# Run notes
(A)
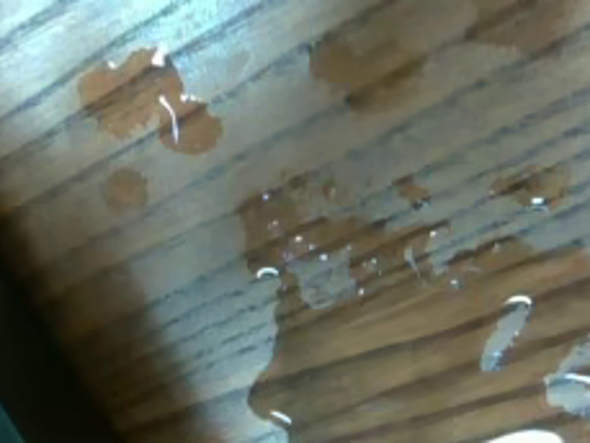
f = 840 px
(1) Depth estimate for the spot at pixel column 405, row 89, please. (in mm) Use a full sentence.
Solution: Seen from the camera, the spot at pixel column 405, row 89 lies at a depth of 156 mm.
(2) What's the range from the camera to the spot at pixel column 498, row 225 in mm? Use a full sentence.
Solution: The spot at pixel column 498, row 225 appears at a camera distance of 164 mm.
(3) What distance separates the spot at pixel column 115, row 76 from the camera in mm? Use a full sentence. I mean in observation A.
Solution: The spot at pixel column 115, row 76 appears at a camera distance of 155 mm.
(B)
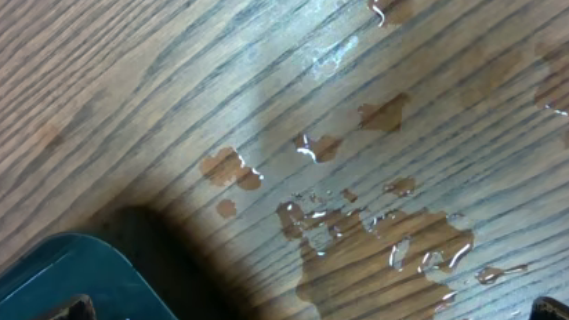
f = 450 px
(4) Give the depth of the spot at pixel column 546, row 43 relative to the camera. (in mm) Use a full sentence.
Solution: Measured from the camera, the spot at pixel column 546, row 43 is 160 mm away.
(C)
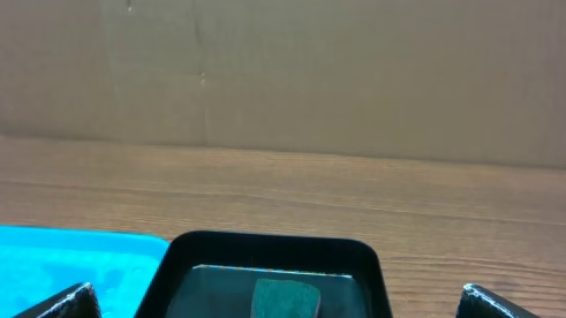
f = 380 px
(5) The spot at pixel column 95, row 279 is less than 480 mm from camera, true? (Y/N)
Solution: Y
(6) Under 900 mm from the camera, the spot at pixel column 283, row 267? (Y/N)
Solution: Y
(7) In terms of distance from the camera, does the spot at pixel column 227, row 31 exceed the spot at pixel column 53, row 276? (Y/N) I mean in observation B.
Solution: N
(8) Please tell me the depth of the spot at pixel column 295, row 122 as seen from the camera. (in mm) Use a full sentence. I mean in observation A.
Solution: The range from the camera to the spot at pixel column 295, row 122 is 158 mm.
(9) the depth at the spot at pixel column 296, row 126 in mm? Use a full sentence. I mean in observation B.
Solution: Seen from the camera, the spot at pixel column 296, row 126 lies at a depth of 187 mm.
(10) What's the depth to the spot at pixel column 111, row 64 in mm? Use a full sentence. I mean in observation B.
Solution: The distance from the camera to the spot at pixel column 111, row 64 is 194 mm.
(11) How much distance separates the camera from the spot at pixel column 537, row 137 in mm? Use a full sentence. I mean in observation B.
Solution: The spot at pixel column 537, row 137 is at a depth of 170 mm.
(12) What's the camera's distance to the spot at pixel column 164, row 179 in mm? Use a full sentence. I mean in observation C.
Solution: The photo places the spot at pixel column 164, row 179 at a depth of 535 mm.
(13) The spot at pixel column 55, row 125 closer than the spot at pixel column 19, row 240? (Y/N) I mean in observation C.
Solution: N
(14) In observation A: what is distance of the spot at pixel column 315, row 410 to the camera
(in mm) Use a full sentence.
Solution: The depth of the spot at pixel column 315, row 410 is 177 mm.
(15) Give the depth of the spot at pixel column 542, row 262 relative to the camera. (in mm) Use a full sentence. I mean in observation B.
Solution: Along the camera's viewing axis, the spot at pixel column 542, row 262 is 185 mm out.
